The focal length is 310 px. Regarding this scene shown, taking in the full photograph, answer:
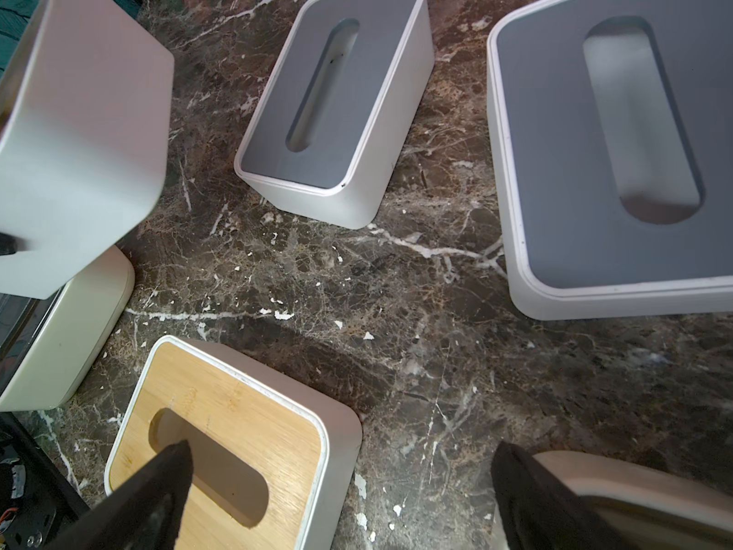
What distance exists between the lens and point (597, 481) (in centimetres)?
13.0

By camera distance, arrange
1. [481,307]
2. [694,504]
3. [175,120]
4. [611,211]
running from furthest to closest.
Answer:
[175,120] → [481,307] → [611,211] → [694,504]

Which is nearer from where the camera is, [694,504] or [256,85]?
[694,504]

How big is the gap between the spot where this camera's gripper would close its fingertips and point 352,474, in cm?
14.9

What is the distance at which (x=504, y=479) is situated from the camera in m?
0.091

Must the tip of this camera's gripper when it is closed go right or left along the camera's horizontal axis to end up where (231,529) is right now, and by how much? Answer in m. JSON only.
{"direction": "left", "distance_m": 0.076}

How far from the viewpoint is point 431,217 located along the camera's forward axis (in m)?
0.258

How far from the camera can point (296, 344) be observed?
266mm

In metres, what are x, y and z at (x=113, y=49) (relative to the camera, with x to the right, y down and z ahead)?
(-0.142, -0.117, 0.162)

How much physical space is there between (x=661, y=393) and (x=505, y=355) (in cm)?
7.8

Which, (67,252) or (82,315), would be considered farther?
(82,315)

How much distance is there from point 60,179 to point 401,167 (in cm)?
23.2

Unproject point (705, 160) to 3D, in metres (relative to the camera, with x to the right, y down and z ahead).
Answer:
(0.153, -0.048, 0.156)

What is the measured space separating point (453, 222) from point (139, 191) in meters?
0.211

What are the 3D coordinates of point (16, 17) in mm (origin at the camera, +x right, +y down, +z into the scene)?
(-564, -388, 455)

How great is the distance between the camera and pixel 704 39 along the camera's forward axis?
0.562ft

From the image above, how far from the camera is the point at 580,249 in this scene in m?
0.162

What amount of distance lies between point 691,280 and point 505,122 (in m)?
0.114

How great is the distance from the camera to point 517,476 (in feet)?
0.279

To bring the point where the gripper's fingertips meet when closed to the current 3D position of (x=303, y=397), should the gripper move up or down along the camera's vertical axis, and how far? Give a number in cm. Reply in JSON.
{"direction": "down", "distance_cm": 2.5}

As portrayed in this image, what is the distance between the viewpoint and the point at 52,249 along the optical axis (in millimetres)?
158

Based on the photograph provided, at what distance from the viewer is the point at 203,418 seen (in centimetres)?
20.9

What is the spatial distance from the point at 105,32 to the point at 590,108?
26.8cm

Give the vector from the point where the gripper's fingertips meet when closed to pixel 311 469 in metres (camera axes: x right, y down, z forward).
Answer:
(-0.024, 0.053, 0.082)

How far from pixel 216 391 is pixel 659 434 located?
0.269 meters

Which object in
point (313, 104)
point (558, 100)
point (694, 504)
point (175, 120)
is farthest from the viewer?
point (175, 120)
